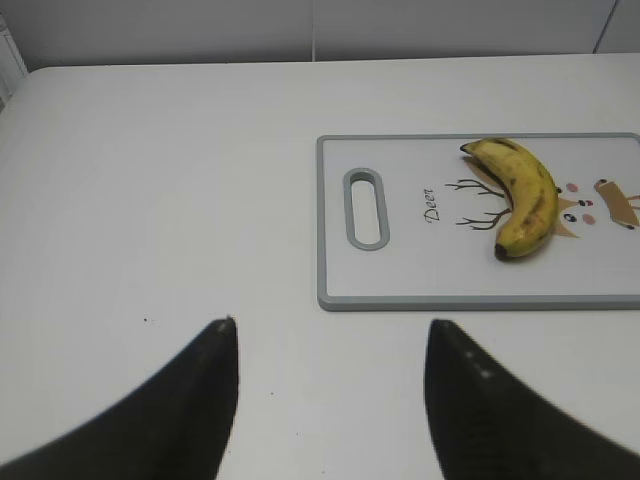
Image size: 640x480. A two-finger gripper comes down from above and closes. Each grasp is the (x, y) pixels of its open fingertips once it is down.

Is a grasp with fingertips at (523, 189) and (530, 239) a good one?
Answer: No

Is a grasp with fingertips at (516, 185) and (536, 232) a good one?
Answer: No

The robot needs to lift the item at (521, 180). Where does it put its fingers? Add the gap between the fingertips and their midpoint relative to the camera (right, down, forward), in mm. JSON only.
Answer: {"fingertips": [[493, 195], [559, 221]], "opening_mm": 62, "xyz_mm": [191, -16, 463]}

